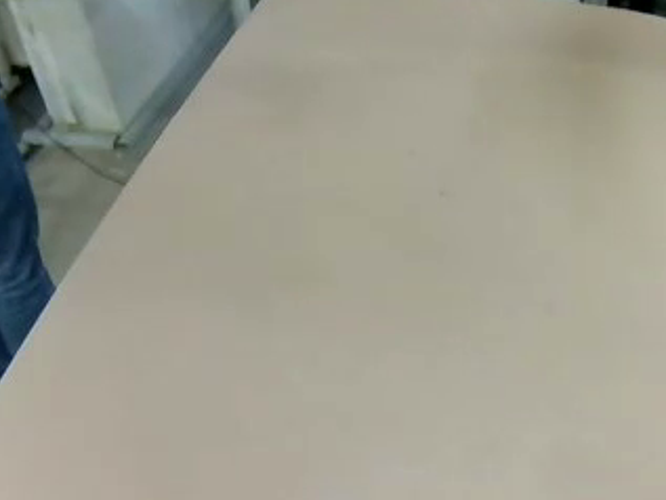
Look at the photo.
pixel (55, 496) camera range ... 0.54 m.
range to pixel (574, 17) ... 0.98 m.
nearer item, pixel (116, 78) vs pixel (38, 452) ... Pixel (38, 452).
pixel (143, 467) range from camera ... 0.55 m.
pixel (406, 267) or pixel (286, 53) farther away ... Pixel (286, 53).
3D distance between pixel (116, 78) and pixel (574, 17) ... 1.68 m.
